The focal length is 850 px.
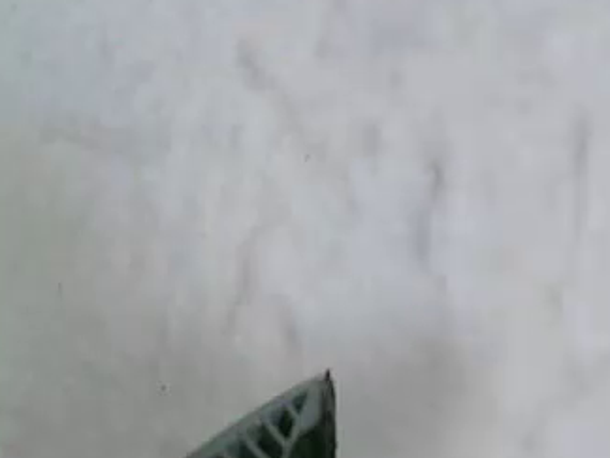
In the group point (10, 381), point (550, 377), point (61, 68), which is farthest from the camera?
point (61, 68)

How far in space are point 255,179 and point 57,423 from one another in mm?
70

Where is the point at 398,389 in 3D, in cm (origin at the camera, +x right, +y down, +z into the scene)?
(1.9, 3.3, 17.4)

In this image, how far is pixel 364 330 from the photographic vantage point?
180 millimetres

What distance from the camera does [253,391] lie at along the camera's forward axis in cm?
18.3

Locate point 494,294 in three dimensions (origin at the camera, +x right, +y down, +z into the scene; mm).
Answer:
(39, 14, 174)

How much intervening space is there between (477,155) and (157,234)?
0.248 feet

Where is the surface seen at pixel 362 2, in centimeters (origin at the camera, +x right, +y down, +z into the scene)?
(1.4, -5.4, 20.3)

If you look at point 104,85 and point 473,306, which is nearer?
point 473,306

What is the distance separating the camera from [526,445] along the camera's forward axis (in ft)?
0.537

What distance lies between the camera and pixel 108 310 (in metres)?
0.199

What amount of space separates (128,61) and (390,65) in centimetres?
6.6

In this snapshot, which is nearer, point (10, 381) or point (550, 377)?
point (550, 377)

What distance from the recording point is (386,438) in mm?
172

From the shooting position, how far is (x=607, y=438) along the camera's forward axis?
0.160 meters

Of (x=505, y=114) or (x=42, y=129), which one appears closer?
(x=505, y=114)

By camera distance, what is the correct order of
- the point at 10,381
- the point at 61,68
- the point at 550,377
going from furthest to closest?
the point at 61,68 → the point at 10,381 → the point at 550,377

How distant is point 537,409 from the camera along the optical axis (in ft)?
0.542

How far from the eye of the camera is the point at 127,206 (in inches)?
8.07

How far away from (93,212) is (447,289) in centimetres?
8.7

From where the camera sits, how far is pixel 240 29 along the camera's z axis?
0.210m

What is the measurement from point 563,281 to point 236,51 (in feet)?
0.314

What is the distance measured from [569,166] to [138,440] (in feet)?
0.360
